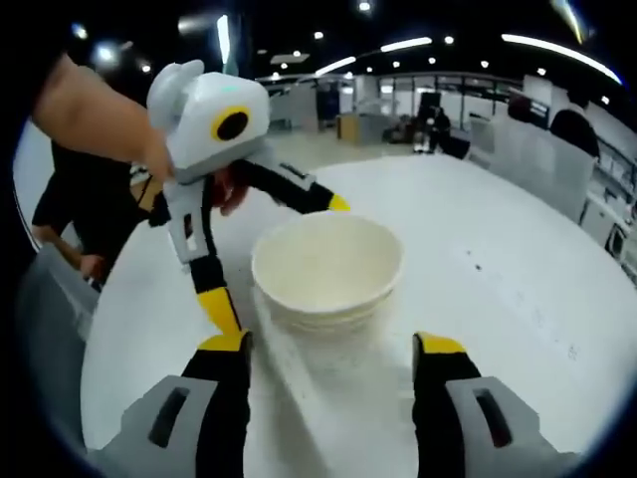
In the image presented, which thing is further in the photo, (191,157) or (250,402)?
(250,402)

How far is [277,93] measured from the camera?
15.890ft

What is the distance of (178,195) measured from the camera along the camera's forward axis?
0.389ft

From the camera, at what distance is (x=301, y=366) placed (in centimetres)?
15.5

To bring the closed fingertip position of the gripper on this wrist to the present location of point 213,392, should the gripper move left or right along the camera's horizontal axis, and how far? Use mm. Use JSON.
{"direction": "left", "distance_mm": 51}

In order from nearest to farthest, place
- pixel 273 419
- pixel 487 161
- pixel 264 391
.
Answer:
1. pixel 273 419
2. pixel 264 391
3. pixel 487 161

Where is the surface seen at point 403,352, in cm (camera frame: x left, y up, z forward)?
(-6.7, -9.7, 16.0)

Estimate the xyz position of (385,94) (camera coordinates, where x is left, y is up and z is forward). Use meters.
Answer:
(-1.528, 3.933, 4.450)

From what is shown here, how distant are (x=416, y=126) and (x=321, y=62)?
3148 millimetres

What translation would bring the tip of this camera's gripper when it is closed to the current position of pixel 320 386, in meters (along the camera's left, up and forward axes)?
(0.017, -0.061, 0.012)

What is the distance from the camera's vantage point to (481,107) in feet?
10.55

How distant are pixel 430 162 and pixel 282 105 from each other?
5964 mm

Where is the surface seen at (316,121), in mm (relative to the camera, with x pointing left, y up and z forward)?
(340, 3366, 5228)

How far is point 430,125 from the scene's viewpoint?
12.428 ft

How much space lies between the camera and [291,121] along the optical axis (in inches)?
208.85

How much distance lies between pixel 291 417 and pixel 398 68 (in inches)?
244.06

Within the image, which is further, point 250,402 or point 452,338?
point 452,338

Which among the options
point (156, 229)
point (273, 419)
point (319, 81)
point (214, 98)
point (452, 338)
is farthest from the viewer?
point (319, 81)

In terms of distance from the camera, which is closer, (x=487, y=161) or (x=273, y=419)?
(x=273, y=419)

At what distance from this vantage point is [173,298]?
214 millimetres

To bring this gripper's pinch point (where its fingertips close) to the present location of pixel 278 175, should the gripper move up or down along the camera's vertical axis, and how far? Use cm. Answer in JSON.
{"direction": "up", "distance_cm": 10.9}

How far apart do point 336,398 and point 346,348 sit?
0.05m

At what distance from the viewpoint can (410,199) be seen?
0.41m

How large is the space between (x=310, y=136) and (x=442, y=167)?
556.7 centimetres

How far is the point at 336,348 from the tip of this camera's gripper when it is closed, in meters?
0.06

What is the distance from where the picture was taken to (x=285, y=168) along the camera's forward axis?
0.17 metres

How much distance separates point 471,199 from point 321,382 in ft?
1.60
